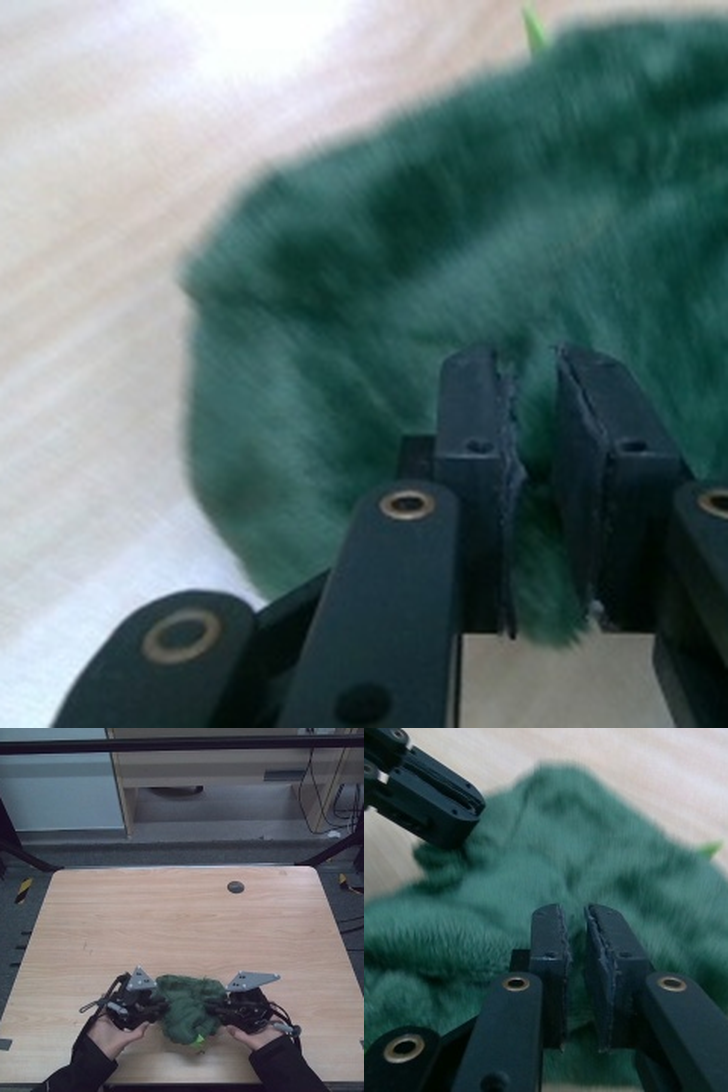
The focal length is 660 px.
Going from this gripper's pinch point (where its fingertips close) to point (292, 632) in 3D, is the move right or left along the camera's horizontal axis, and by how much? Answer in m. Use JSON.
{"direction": "left", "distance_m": 0.032}

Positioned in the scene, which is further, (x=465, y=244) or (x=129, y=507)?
(x=129, y=507)

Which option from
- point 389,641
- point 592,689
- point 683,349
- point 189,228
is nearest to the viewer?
point 389,641

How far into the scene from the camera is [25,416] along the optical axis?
0.170 meters

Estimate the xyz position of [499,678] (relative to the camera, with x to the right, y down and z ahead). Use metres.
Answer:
(0.030, 0.069, 0.142)

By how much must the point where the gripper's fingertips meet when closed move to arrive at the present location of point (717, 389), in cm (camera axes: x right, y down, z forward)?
(3.8, 0.3, 0.3)

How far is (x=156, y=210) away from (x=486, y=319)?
0.117 meters

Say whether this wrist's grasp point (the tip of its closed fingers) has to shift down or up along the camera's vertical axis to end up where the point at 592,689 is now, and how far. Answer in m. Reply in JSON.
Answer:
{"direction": "down", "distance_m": 0.070}

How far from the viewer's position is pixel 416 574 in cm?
5.7

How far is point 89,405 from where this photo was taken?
171 millimetres

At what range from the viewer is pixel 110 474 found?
164mm

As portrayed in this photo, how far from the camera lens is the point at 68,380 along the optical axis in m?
0.174

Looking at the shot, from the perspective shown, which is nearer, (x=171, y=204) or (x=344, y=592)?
(x=344, y=592)

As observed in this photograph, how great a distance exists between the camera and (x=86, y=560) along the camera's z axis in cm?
15.6

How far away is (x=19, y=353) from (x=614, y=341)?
0.145 meters

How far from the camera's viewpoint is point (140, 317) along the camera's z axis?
0.180 meters

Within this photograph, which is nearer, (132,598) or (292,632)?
(292,632)

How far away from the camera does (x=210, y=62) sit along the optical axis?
21.7cm

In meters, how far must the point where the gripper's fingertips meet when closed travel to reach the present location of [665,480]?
0.044

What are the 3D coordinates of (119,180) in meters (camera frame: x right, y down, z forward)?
(-0.068, -0.052, 0.199)

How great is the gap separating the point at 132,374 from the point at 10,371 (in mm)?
29

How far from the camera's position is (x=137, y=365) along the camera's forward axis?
17.5 centimetres

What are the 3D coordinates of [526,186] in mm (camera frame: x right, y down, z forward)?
(33, -36, 130)

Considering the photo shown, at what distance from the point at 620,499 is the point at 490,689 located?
9.1 centimetres

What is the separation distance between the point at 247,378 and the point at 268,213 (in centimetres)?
2.7

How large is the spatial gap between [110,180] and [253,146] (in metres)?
0.041

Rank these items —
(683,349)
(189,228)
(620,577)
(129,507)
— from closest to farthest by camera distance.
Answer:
(620,577), (683,349), (129,507), (189,228)
